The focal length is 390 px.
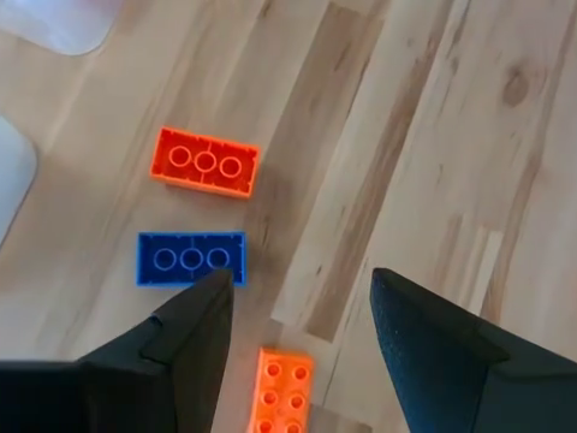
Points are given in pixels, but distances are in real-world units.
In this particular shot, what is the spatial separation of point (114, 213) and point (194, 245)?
0.205 ft

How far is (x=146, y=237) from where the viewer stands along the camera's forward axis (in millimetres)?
231

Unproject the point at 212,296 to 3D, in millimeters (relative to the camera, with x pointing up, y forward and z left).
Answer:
(-17, 83, 17)

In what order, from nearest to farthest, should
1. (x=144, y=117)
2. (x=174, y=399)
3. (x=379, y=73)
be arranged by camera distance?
1. (x=174, y=399)
2. (x=144, y=117)
3. (x=379, y=73)

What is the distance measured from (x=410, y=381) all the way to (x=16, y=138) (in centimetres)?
24.8

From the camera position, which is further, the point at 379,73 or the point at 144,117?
the point at 379,73

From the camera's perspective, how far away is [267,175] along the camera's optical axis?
0.267m

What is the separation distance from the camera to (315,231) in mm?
265

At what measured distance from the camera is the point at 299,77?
0.918 ft

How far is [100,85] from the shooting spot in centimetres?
26.3

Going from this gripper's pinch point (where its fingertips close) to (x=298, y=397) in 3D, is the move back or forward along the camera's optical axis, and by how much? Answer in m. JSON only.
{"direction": "forward", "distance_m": 0.118}

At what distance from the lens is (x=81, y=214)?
25.0cm

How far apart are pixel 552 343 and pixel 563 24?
240 mm

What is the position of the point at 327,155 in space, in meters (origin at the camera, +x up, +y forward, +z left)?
(0.042, 0.273, -0.027)

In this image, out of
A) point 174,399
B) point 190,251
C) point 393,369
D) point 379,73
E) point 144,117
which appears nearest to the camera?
point 174,399

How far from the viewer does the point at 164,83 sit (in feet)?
0.881

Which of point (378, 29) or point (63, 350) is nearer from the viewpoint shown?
point (63, 350)

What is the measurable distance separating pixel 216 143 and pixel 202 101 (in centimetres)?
4.4

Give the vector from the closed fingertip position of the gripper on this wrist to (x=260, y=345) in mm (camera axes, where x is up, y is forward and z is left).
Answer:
(-63, 140, 24)

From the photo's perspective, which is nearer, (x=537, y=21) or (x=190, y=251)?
(x=190, y=251)

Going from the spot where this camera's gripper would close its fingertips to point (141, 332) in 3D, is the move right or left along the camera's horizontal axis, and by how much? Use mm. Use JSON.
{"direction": "left", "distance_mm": 31}

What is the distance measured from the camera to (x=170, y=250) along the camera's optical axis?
23.3cm

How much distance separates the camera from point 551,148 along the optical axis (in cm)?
29.2

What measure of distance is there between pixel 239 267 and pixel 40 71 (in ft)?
0.637

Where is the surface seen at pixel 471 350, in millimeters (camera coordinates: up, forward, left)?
(-22, 65, -30)

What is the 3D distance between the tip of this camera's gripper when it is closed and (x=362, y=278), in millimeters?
161
